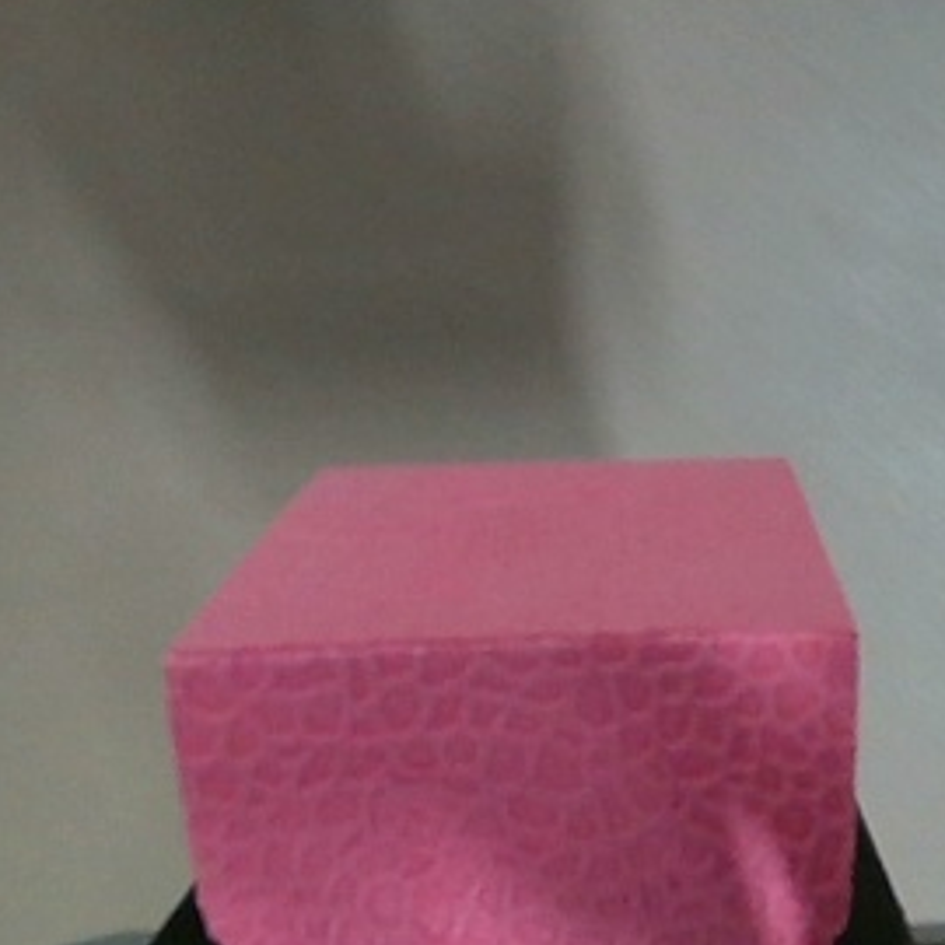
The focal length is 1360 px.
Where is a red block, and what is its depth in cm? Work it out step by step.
Pixel: (516, 719)
Endpoints: (190, 822), (852, 822)
Span in pixels = 852 − 190 = 662 px
Real span ≈ 5.7 cm
Depth = focal length × real span ÷ span in pixels = 1360 × 5.7 ÷ 662 = 11.7 cm
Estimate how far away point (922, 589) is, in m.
0.260
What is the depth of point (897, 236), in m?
0.239
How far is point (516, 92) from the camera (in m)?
0.230
